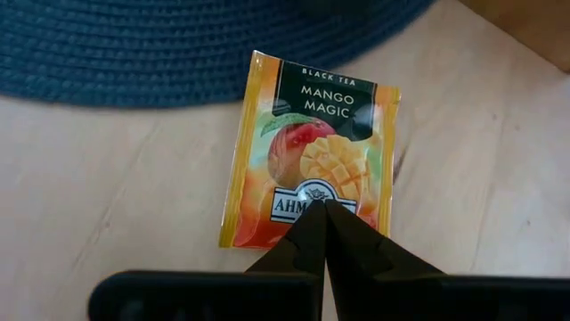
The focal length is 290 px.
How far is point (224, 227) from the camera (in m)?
0.10
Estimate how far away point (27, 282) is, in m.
0.10
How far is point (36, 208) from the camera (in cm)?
10.0
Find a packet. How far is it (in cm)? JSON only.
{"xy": [315, 144], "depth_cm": 11.2}
